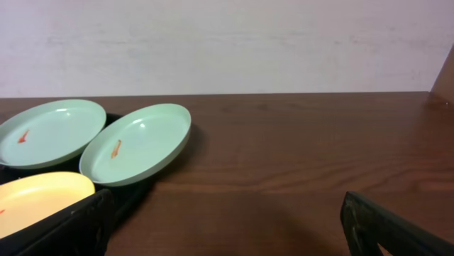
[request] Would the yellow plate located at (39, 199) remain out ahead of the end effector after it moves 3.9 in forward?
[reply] Yes.
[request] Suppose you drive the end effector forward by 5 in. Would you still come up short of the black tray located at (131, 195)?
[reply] Yes.
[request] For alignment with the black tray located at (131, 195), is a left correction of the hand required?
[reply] Yes.
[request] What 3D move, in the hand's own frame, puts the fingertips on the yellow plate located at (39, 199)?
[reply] Left by 9.8 in, then down by 5.6 in, then forward by 6.4 in.
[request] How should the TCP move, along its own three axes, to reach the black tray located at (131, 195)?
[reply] Left by 4.9 in, then down by 5.3 in, then forward by 6.4 in.
